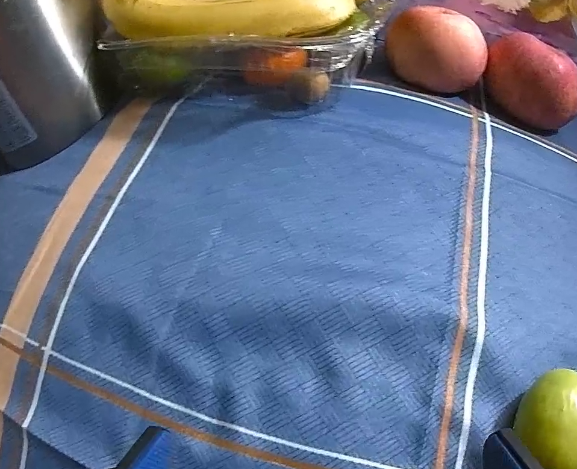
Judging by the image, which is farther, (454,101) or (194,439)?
(454,101)

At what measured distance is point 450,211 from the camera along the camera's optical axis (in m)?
0.185

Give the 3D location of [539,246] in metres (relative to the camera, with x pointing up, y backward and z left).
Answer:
(0.001, -0.172, -0.137)

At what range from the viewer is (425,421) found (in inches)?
5.10

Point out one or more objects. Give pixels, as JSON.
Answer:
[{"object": "steel kettle", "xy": [7, 29]}]

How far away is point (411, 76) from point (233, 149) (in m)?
0.133

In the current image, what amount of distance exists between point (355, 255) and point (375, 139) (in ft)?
0.267

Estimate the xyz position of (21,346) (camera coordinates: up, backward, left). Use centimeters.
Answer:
(-4.8, -15.4, 14.4)

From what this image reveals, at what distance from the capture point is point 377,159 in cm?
20.4

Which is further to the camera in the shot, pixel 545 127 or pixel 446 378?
pixel 545 127

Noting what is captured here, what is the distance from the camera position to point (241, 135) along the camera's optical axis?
217mm

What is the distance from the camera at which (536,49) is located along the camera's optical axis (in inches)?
7.66

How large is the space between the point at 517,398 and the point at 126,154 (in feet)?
0.839

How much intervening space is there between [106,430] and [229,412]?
2.31 inches

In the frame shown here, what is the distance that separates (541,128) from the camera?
0.722 feet

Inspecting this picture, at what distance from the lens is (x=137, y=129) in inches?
9.08

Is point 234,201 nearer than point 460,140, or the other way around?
point 234,201

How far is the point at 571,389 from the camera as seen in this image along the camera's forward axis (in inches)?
4.08
